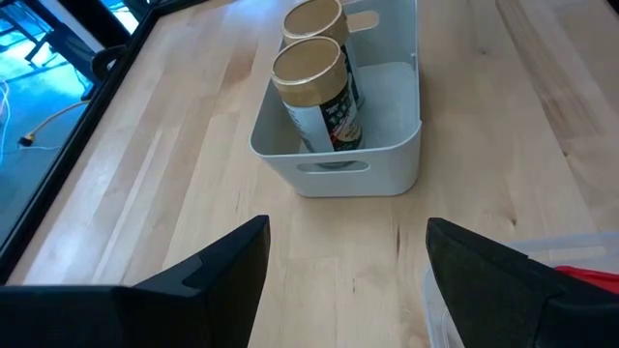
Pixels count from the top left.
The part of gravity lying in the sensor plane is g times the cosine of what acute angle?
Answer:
52 deg
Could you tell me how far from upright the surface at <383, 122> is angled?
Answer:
89 deg
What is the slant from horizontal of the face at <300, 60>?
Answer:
3 deg
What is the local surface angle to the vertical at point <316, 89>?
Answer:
8 deg
